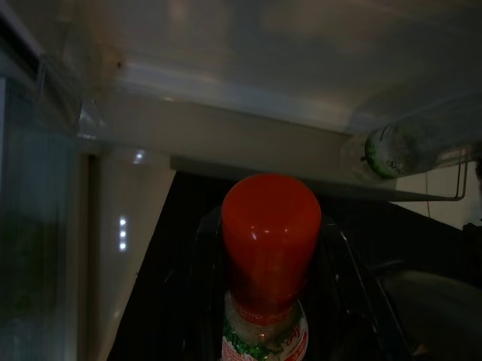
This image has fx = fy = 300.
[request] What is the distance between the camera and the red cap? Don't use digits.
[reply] seven centimetres
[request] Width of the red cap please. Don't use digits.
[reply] two centimetres
